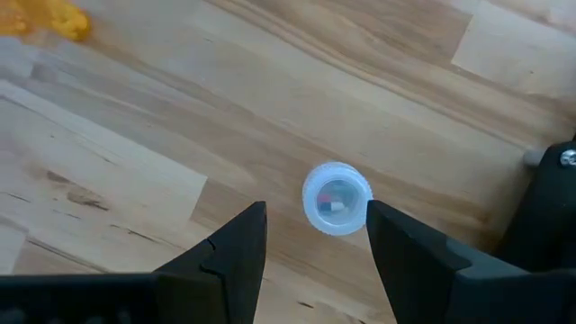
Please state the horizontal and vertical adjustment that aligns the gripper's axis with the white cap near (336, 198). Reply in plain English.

Move the gripper 1.5 cm right and 2.9 cm down.

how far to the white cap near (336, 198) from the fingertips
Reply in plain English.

7.5 cm from the fingertips.

